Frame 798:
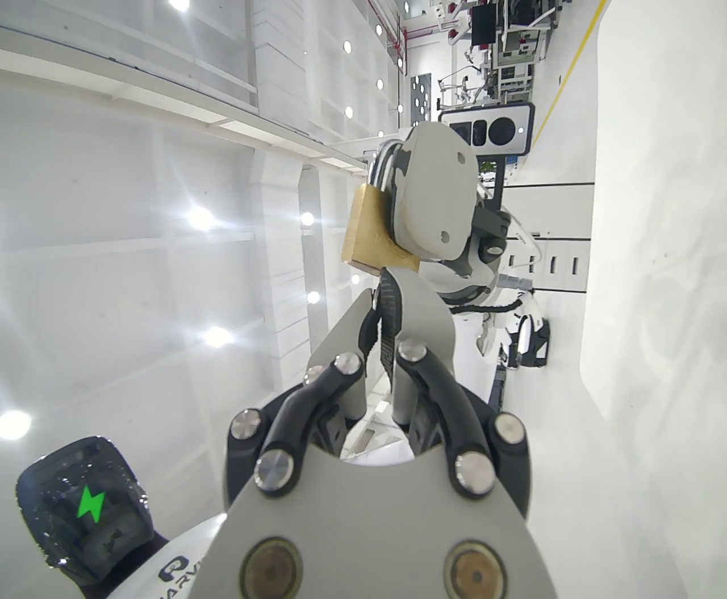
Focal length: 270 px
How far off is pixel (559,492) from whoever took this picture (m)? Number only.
2.36
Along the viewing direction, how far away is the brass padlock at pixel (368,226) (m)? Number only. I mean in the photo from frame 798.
0.12
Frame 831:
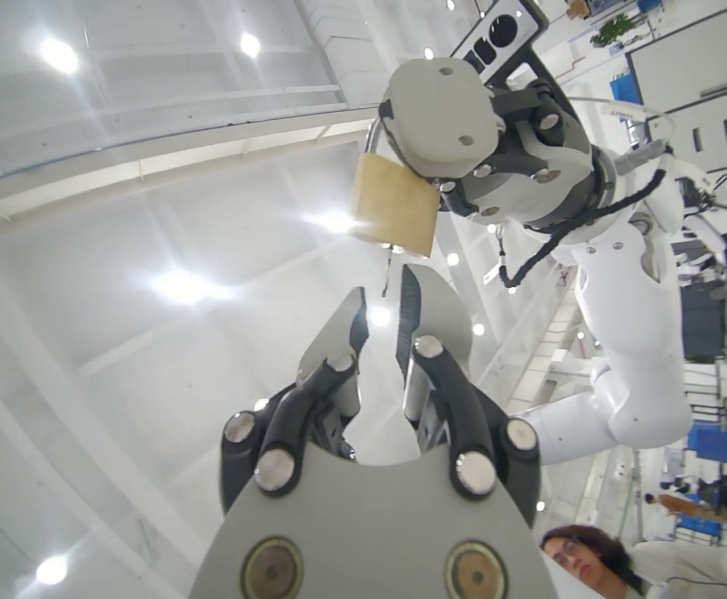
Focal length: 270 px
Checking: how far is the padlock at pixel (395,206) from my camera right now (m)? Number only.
0.14
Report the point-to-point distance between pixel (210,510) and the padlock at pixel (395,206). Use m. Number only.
3.31
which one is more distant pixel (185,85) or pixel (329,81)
pixel (329,81)
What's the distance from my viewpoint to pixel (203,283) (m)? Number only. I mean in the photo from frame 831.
2.49
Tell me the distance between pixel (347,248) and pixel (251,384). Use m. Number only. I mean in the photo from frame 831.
1.92
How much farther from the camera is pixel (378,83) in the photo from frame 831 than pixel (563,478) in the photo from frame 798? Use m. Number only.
1.50
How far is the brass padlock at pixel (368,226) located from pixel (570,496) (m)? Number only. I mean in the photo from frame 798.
3.26
